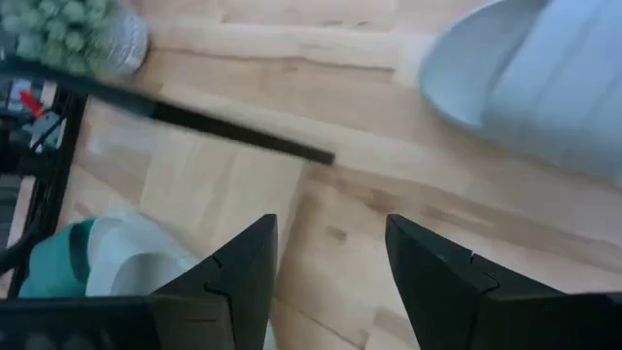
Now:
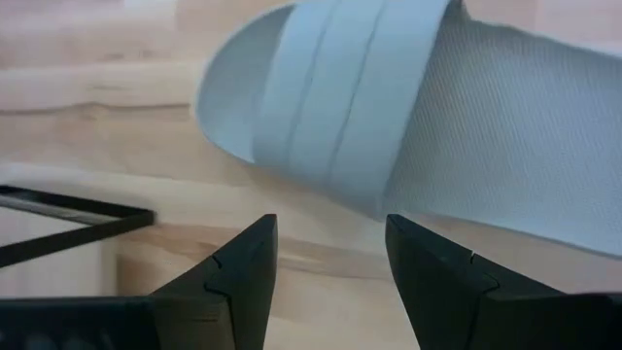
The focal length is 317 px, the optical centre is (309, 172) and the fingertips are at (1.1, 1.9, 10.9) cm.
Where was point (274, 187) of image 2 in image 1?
[467, 149]
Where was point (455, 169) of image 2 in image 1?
out of view
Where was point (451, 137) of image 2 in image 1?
out of view
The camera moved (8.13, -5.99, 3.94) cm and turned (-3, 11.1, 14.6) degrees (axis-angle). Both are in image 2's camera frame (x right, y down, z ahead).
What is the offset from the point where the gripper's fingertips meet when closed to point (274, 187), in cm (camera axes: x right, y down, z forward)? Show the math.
In image 1: (467, 149)
Lens distortion: small
Without the rotation = (467, 149) rotated by (3, -11.1, -14.6) degrees = (386, 105)
Shift in x = 386 - 274 = 112 px
Pixels from centre = 386 - 309 = 77 px
Depth = (focal length * move right - pixels from centre * move ahead) / shift = (317 * 8.13 - 77 * 3.94) / 112 = (2577.21 - 303.38) / 112 = 2273.83 / 112 = 20.3 cm
Right of the camera = (x - centre x) * depth / focal length = (274 - 309) * 20.3 / 317 = -2.2 cm
Down from the camera = (y - centre y) * depth / focal length = (187 - 172) * 20.3 / 317 = 1.0 cm
From the fingertips = (right, down, depth) - fingertips = (-2.2, 1.0, 20.3) - (1.1, 1.9, 10.9) = (-3.3, -0.9, 9.4) cm
Would closing now pinch that exact spot? no
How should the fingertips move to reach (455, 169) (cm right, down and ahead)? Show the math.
In image 1: out of view, so can't triangulate
Estimated depth ~ 16.7 cm
Right of the camera = (x - centre x) * depth / focal length = (455 - 309) * 16.7 / 317 = 7.7 cm
Down from the camera = (y - centre y) * depth / focal length = (169 - 172) * 16.7 / 317 = -0.2 cm
From the fingertips = (right, down, depth) - fingertips = (7.7, -0.2, 16.7) - (1.1, 1.9, 10.9) = (6.6, -2.1, 5.8) cm
Would closing now pinch that exact spot? no
